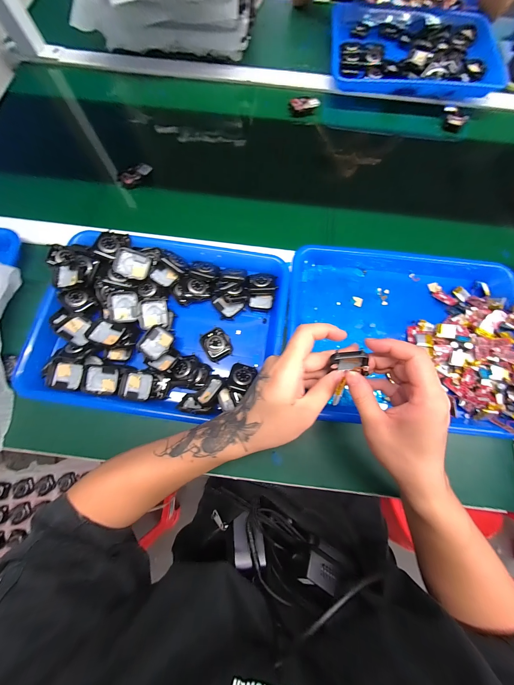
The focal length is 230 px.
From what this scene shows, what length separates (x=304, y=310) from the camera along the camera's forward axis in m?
0.347

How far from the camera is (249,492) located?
14.81 inches

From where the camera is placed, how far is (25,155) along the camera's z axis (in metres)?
0.531

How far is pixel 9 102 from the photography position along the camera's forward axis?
0.471 metres

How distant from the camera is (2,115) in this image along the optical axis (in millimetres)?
468

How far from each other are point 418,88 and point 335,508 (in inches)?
31.28

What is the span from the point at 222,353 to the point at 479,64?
0.767 meters

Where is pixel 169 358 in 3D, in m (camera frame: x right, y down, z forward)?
(-0.119, 0.022, 0.318)

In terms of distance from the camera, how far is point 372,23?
0.495 m

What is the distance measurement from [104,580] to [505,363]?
0.518 metres

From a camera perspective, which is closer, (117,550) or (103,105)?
(117,550)

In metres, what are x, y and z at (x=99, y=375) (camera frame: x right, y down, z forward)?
(-0.206, 0.043, 0.305)

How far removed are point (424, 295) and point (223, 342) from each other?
1.035ft

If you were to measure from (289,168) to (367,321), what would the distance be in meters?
0.914

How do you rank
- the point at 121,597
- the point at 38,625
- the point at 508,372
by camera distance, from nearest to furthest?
the point at 38,625
the point at 121,597
the point at 508,372

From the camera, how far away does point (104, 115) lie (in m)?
0.642

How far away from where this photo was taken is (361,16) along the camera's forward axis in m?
0.495

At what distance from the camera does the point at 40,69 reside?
494 millimetres

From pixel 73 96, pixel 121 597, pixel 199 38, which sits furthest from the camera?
pixel 73 96

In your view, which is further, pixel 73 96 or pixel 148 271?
pixel 73 96

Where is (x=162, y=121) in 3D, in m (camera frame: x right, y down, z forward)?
(-0.227, -0.529, 0.560)

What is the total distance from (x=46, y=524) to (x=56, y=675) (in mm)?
105

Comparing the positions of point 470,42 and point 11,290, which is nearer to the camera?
point 11,290
